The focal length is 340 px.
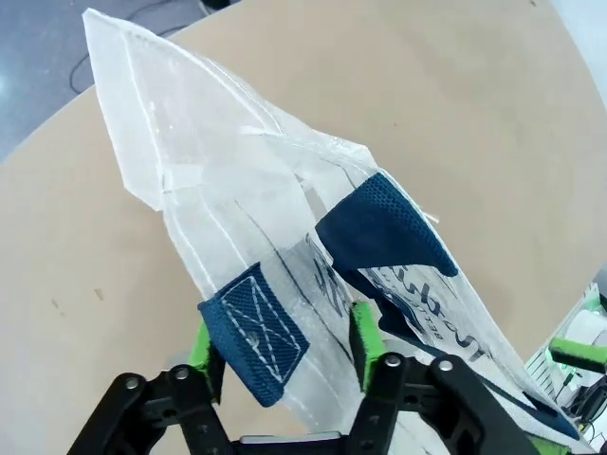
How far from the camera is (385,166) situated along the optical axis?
1.136ft

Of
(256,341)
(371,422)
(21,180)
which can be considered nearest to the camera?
(371,422)

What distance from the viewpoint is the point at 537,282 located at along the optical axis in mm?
396

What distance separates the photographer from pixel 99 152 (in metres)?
0.296

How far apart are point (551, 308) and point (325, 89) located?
435mm

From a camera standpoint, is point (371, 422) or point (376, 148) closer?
point (371, 422)

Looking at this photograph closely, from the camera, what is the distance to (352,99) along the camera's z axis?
33.7cm

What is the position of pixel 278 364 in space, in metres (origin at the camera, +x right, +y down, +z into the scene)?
(-0.009, 0.047, 0.115)

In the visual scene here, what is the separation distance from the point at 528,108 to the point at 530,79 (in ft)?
0.171

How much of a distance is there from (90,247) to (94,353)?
11.2 cm

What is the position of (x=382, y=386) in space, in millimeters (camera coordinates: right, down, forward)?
(24, 47, 96)

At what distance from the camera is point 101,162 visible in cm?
29.7

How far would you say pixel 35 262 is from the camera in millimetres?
285

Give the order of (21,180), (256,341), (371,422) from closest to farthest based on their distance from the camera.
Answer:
1. (371,422)
2. (256,341)
3. (21,180)

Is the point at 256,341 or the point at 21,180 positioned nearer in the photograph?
the point at 256,341

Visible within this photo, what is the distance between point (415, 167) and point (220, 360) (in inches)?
11.92

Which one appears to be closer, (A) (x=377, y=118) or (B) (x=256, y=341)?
(B) (x=256, y=341)

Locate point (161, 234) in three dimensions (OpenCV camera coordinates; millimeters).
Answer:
(-135, 2, 310)

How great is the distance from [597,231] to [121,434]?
0.650 m

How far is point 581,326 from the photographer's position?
1.860ft

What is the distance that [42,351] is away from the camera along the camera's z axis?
0.942ft

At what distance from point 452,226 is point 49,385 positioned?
49.9 centimetres

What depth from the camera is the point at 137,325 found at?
1.011ft
